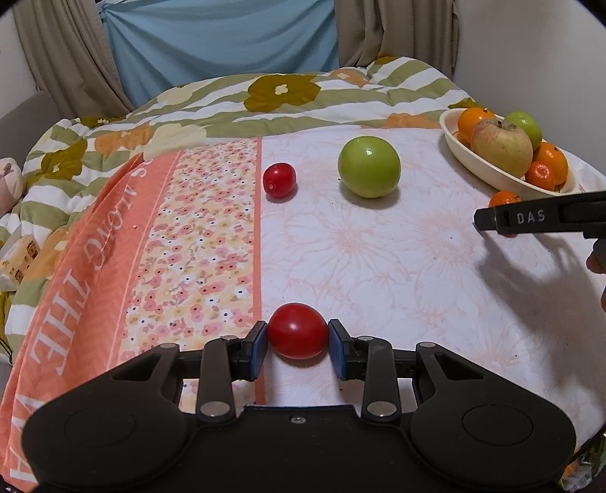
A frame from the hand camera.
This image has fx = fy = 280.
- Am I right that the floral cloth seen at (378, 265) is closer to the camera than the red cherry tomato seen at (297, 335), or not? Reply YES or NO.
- NO
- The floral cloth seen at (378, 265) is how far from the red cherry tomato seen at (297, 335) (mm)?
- approx. 91mm
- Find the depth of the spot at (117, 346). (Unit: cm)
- approx. 17.1cm
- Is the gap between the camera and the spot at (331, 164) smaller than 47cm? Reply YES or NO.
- YES
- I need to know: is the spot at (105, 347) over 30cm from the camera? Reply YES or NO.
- NO
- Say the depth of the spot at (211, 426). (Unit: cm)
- approx. 5.6cm
